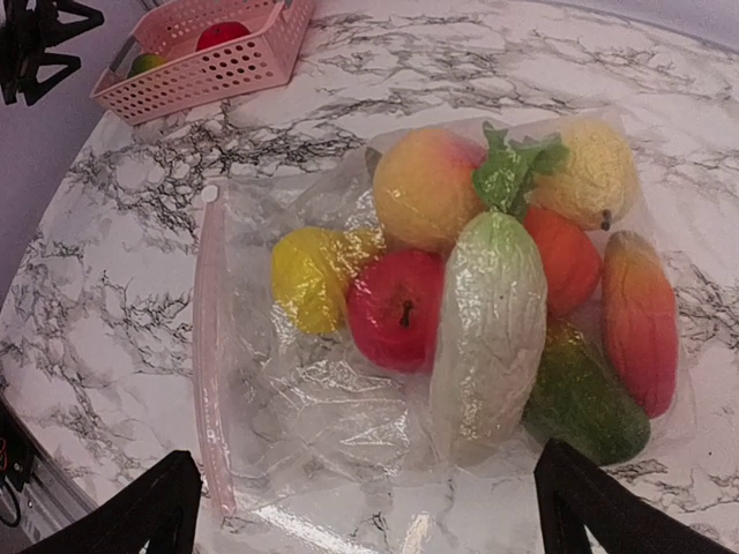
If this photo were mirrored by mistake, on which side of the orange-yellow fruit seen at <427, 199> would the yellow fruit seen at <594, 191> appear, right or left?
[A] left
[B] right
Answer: [A]
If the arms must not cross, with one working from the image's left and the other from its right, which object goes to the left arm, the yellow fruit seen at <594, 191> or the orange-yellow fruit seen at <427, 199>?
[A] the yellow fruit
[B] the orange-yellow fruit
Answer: [B]
